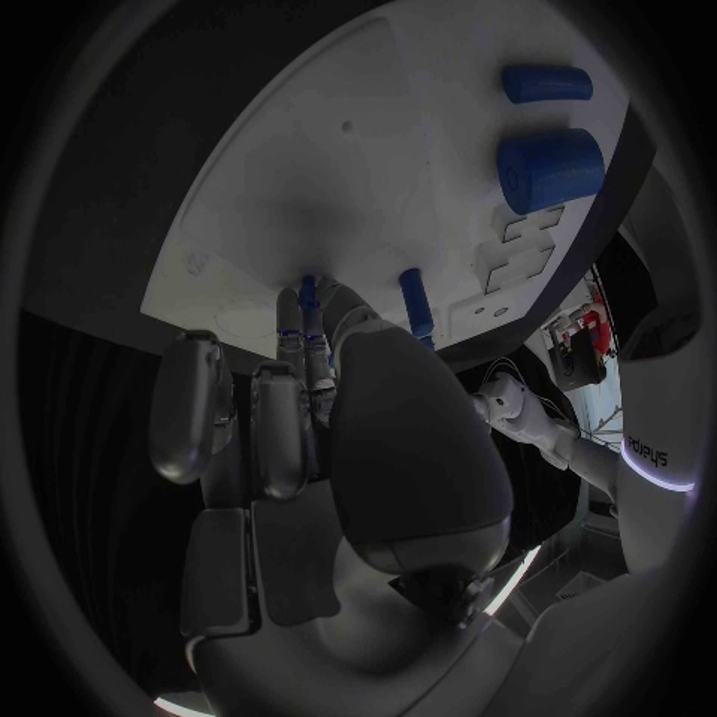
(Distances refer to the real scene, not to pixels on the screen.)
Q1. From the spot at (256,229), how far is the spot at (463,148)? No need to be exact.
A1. 4 in

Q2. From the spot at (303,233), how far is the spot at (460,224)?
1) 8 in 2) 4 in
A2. 2

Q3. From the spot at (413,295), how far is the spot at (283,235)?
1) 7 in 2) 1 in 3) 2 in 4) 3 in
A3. 4

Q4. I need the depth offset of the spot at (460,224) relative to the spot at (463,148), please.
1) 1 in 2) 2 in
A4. 2

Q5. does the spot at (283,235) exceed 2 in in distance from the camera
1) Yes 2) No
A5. 1

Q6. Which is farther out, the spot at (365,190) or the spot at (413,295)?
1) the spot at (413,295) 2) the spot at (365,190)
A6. 1

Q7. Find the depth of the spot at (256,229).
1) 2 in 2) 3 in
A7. 2

